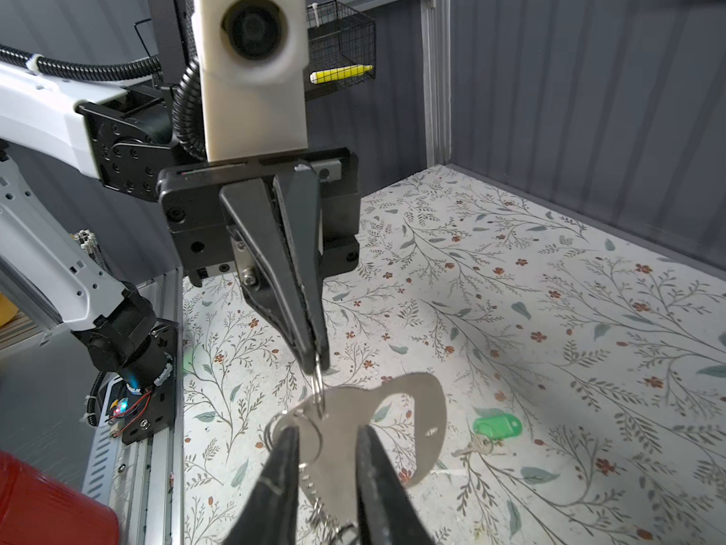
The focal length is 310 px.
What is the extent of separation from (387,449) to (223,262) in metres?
0.284

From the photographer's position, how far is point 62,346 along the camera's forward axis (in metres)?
0.571

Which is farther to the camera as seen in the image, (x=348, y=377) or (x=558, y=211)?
(x=558, y=211)

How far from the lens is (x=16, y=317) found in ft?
2.217

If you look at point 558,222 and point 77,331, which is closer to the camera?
point 77,331

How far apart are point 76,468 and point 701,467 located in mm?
686

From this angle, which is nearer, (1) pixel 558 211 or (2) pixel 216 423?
(2) pixel 216 423

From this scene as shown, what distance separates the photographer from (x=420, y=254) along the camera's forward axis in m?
0.597

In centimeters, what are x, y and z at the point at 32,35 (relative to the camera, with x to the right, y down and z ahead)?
(-53.5, -36.1, 44.1)

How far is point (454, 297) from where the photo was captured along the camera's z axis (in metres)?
0.505

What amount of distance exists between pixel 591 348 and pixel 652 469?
0.124 meters

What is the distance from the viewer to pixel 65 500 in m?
0.278

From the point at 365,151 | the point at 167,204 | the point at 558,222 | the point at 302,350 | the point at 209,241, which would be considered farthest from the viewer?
the point at 365,151

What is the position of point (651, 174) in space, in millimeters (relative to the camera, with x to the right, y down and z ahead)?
(424, -137, 514)

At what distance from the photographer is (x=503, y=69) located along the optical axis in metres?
0.645

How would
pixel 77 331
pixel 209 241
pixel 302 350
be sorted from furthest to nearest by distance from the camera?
1. pixel 77 331
2. pixel 209 241
3. pixel 302 350

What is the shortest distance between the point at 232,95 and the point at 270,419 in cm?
37.4

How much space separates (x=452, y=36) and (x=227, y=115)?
767 mm

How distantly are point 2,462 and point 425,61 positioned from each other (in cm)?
93.9

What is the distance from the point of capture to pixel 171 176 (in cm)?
13.7

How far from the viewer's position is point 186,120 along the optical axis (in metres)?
0.150

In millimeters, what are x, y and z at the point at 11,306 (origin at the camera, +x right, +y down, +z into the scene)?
(-839, 76, 659)
